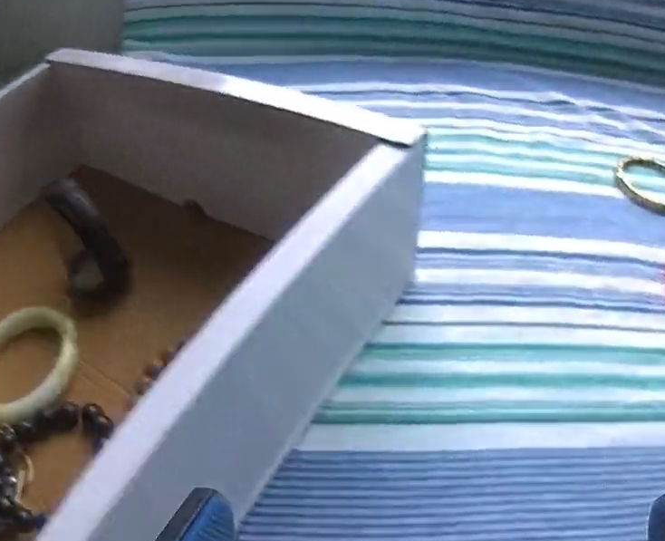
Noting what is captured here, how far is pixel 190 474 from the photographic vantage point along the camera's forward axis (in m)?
0.18

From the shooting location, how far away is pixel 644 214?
0.36 metres

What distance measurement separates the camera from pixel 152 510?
0.16m

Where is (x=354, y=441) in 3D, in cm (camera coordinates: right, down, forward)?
(0.9, 8.1, 25.8)

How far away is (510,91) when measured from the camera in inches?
19.06

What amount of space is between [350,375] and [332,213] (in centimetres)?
10.0

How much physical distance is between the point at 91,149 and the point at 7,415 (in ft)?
0.75

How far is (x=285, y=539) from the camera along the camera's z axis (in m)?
0.23

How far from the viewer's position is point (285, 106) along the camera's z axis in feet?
0.91

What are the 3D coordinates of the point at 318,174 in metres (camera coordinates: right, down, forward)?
(-0.008, -0.050, 0.290)

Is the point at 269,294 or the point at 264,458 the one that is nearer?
the point at 269,294

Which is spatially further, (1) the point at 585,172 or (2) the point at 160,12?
(2) the point at 160,12

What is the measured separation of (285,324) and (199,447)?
5.5 centimetres

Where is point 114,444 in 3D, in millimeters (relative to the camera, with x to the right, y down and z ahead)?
(-68, 50, 156)

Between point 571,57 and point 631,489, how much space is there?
46.0cm

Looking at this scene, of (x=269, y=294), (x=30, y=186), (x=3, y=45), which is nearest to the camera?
(x=269, y=294)

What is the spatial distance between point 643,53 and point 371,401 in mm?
491

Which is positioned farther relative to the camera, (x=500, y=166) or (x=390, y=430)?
(x=500, y=166)

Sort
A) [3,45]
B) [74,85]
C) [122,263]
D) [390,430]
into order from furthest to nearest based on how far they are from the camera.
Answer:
1. [3,45]
2. [74,85]
3. [122,263]
4. [390,430]

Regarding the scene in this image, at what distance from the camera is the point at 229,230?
1.191 ft

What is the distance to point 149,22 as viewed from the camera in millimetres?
554

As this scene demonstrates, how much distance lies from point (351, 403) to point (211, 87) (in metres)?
0.19

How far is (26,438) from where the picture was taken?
261mm
